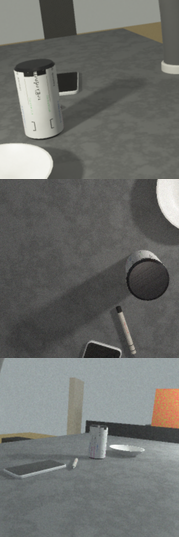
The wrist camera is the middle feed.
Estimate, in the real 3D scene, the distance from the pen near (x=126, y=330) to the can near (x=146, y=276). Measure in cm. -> about 17.9cm
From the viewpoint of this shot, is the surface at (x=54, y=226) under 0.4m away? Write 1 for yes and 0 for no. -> 0
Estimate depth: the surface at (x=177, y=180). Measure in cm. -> about 48.5cm
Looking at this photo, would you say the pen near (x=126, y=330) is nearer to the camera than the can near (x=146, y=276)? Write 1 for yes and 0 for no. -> 0
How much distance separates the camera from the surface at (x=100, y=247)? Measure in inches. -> about 20.8in
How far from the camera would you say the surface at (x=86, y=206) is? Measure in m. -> about 0.517m
